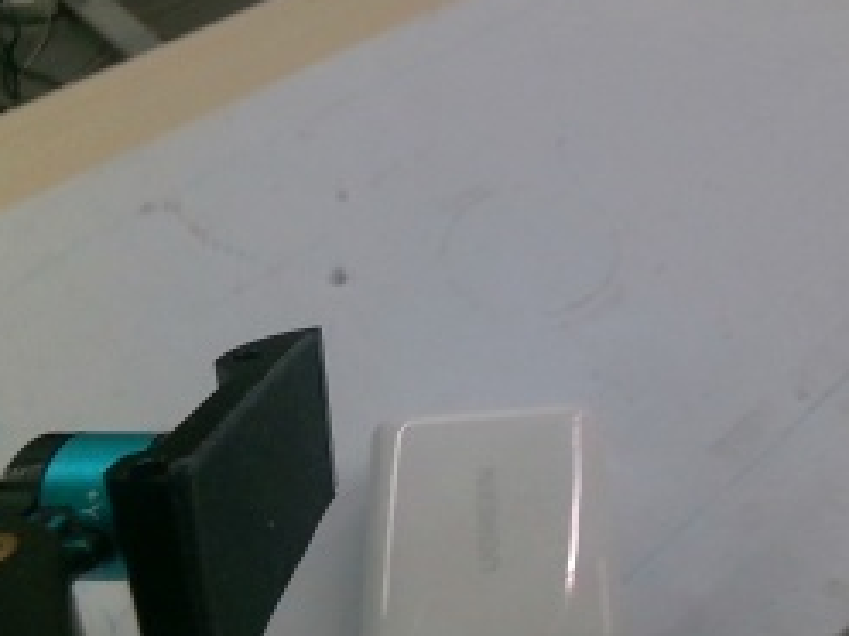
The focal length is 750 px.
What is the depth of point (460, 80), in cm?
25.8
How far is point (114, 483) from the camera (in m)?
0.070
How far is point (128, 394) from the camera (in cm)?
18.7
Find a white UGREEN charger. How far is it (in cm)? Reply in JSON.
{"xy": [491, 562], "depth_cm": 13.3}
